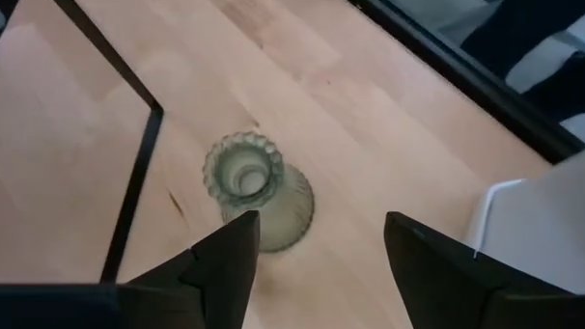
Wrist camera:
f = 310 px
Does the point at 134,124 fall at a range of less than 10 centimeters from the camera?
no
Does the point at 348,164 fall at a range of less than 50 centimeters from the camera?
yes
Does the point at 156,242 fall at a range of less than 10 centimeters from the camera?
no
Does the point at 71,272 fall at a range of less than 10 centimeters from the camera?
no
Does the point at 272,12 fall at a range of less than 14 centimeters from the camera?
no
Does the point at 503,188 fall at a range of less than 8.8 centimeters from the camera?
no
